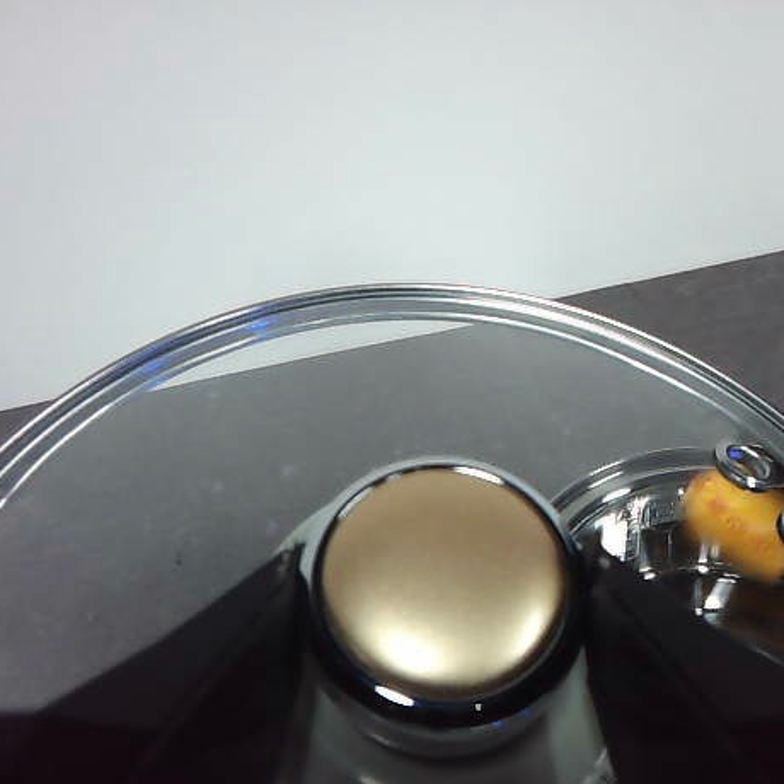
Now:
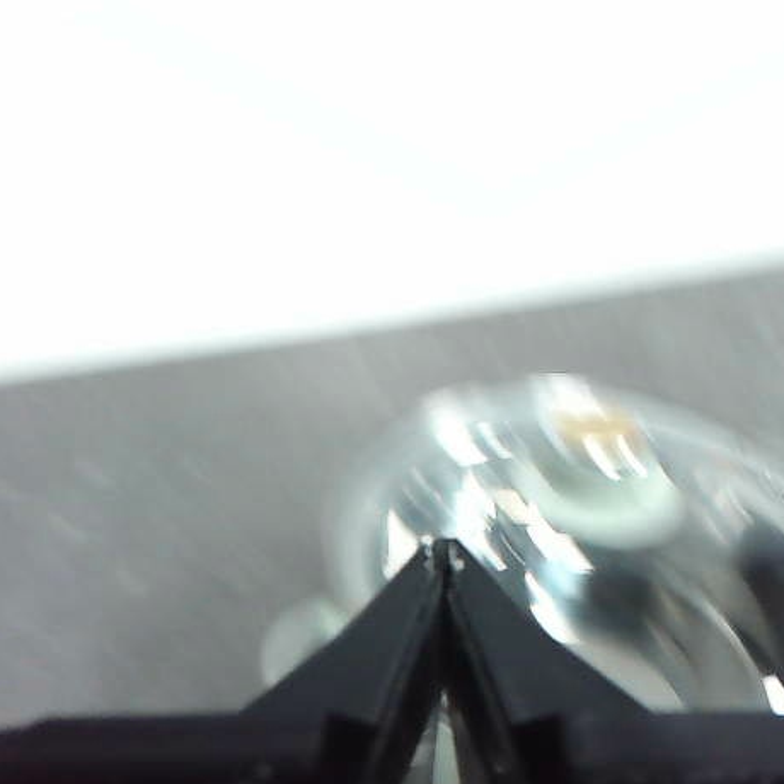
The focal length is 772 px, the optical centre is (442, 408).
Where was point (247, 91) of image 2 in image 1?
[406, 99]
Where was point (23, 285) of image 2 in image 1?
[215, 296]
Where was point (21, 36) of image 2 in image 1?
[202, 76]
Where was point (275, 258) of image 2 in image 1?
[434, 253]
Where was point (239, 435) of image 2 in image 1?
[410, 434]
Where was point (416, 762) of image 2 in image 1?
on the gripper
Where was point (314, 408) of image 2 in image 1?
[477, 404]
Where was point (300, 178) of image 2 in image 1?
[457, 176]
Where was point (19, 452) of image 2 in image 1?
[225, 452]
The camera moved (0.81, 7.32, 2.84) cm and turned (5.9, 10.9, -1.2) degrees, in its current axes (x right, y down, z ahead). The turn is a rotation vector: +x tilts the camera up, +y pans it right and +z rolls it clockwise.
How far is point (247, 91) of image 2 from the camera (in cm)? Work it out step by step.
Same point in image 1: (406, 99)
Lens distortion: small
Corrected for the turn = (406, 99) rotated by (-5.9, -10.9, 1.2) degrees = (265, 179)
Shift in y = 179 − 91 = 88 px
Pixels from centre = 179 − 408 = -229 px
Depth = (focal length × move down − pixels from centre × move ahead) / shift = (772 × 7.32 − (-229) × 2.84) / 88 = (5651.04 − (-650.36)) / 88 = 6301.4 / 88 = 71.6 cm
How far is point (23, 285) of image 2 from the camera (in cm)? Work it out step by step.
Same point in image 1: (215, 296)
Lens distortion: small
Corrected for the turn = (215, 296) rotated by (-5.9, -10.9, 1.2) degrees = (49, 364)
Shift in y = 364 − 285 = 79 px
Pixels from centre = 364 − 408 = -44 px
Depth = (focal length × move down − pixels from centre × move ahead) / shift = (772 × 7.32 − (-44) × 2.84) / 79 = (5651.04 − (-124.96)) / 79 = 5776 / 79 = 73.1 cm
